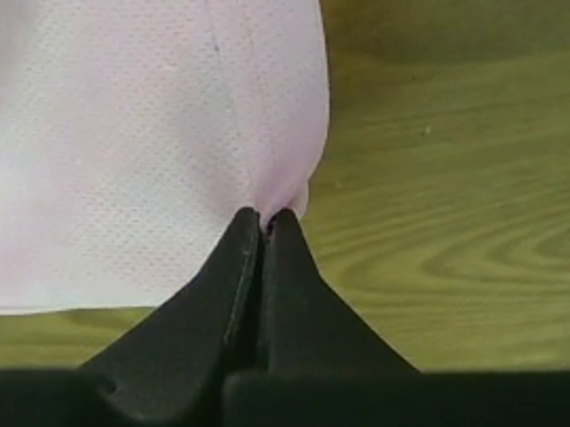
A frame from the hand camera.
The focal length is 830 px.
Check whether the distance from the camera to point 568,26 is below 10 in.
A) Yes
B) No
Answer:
A
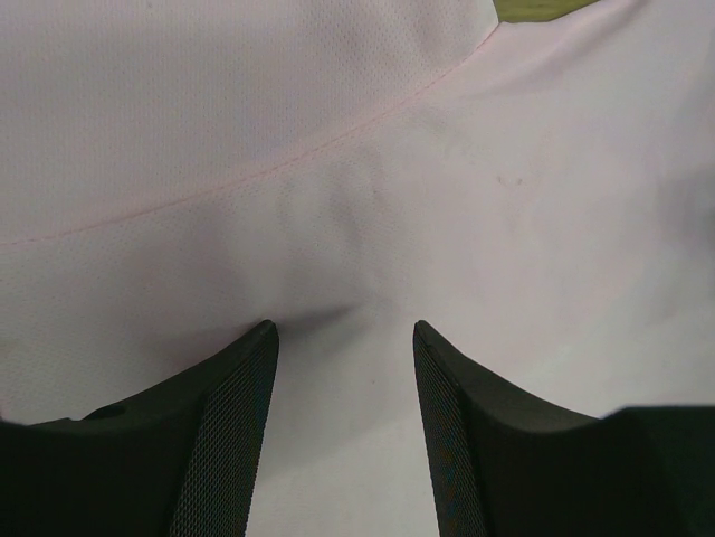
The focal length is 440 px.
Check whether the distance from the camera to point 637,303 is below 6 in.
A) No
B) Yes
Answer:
A
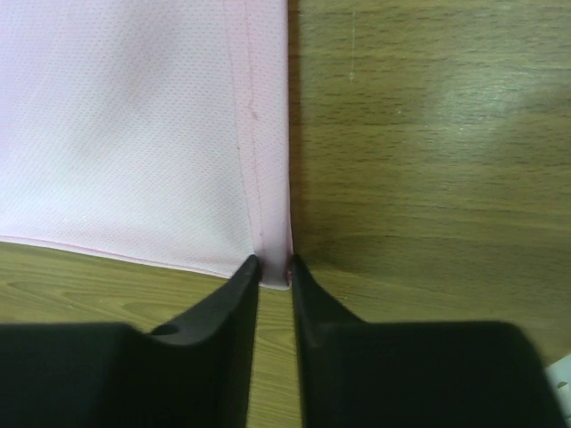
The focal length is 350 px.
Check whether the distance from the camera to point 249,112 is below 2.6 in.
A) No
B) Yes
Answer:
A
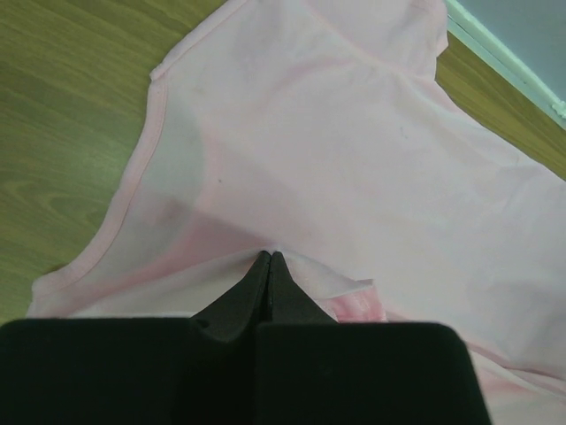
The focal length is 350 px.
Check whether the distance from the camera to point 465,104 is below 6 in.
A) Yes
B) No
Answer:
B
